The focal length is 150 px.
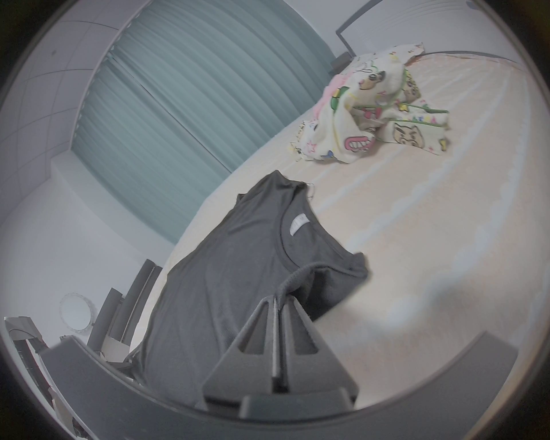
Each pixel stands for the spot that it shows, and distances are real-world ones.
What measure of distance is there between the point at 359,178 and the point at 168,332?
47.0cm

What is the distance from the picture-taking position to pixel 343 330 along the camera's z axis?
90mm

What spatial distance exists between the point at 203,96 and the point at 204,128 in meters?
0.33

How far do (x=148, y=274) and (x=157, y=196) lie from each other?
1.05 metres

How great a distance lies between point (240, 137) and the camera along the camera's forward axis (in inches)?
55.25

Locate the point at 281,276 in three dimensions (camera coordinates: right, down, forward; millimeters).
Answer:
(7, 62, 158)

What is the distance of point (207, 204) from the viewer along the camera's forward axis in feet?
3.39

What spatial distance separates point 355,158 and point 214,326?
0.32 meters

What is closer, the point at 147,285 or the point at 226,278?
the point at 226,278

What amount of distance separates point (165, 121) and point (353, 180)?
1.93 m

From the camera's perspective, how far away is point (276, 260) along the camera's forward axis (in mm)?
182

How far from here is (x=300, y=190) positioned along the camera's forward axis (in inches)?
10.18

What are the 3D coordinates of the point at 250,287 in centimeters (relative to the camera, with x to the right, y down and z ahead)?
(-3.1, 8.5, 17.7)

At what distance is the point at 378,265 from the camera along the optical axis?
10.5 cm

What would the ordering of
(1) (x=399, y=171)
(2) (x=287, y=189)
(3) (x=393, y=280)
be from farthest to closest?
1. (2) (x=287, y=189)
2. (1) (x=399, y=171)
3. (3) (x=393, y=280)

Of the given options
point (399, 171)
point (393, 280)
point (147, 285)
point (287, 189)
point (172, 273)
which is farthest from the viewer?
point (147, 285)

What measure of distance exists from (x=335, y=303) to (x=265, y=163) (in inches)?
23.53

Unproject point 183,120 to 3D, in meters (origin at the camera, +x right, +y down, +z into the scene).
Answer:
(-0.962, -1.046, 1.222)

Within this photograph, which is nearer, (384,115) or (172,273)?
(384,115)

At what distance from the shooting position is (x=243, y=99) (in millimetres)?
1186

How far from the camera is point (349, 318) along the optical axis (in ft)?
0.31

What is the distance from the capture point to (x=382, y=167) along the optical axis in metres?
0.17

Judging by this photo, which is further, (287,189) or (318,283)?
(287,189)
